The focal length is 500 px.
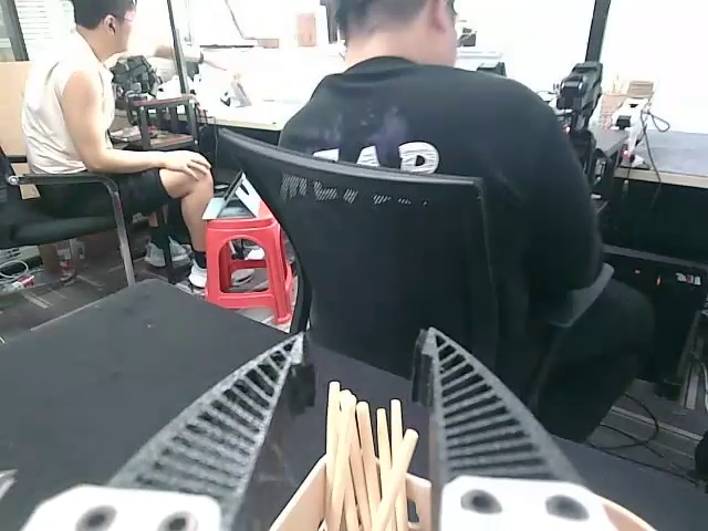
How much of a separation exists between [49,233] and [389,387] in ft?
4.973

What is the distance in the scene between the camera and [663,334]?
1.383 metres

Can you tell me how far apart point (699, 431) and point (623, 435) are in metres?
0.191

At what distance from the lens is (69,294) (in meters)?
1.947

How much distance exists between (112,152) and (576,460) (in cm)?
161.0

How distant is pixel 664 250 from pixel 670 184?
0.233 metres

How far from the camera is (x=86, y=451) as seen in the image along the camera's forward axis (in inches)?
16.58

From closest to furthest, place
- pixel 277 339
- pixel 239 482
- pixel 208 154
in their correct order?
pixel 239 482
pixel 277 339
pixel 208 154

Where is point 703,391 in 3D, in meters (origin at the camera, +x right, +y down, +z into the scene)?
(0.971, 0.361, 1.372)

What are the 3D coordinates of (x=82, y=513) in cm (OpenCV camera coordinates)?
(-3.8, 3.6, 7.1)

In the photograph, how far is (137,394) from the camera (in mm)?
481

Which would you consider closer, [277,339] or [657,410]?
[277,339]

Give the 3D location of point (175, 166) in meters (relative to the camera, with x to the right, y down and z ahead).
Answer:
(-0.578, -0.311, 1.689)

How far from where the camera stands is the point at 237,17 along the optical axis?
7.593ft

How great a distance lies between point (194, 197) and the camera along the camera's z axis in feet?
5.736

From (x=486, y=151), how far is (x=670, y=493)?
35.8 cm

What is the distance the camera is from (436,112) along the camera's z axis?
0.572m

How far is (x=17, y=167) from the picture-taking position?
1.698m

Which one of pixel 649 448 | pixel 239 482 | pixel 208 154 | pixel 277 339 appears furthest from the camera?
pixel 208 154

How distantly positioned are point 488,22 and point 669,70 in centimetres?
60.1

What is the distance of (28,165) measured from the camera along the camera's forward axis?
1659 mm

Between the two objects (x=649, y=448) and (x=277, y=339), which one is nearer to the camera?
(x=277, y=339)

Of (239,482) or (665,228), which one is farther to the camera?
(665,228)
